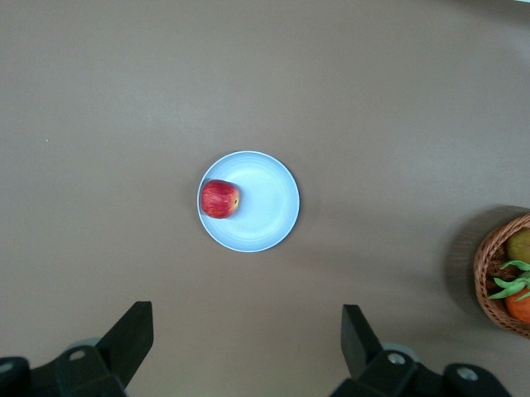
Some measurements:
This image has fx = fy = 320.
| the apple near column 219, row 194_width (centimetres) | 6.9 |
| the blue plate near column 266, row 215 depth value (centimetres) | 64.6 |
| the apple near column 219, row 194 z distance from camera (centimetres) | 57.4 |
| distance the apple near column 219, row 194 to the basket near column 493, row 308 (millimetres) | 555 |
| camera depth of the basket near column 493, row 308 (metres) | 0.599 |
